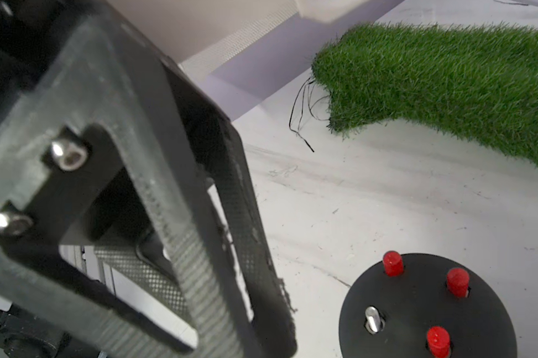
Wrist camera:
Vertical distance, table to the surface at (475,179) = 0 centimetres
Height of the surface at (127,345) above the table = 30 centimetres
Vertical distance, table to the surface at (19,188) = 33 centimetres
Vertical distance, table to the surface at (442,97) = 5 centimetres
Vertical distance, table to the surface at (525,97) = 6 centimetres
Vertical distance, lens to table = 36 centimetres
